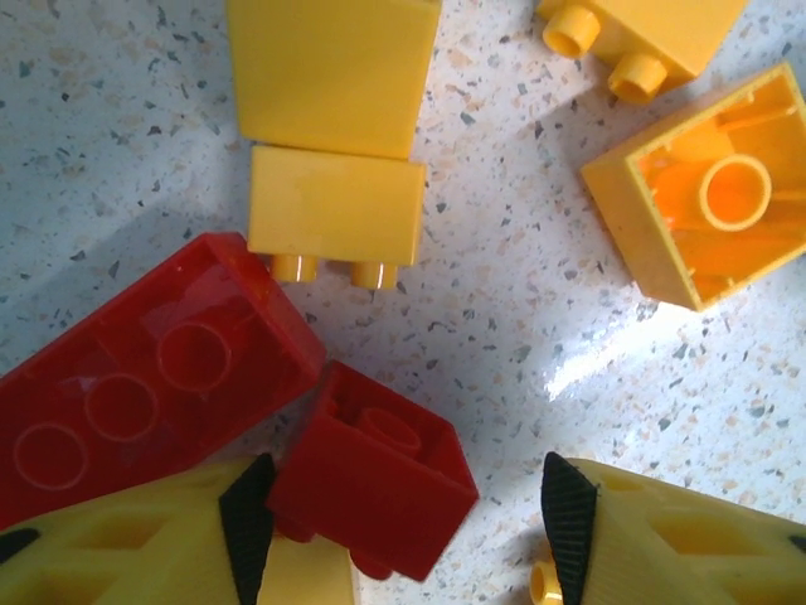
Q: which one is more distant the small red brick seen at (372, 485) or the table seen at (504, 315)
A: The table is further.
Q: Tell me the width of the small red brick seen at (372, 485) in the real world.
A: Looks like 1.3 in.
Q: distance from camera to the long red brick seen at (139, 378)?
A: Close to 3.3 in.
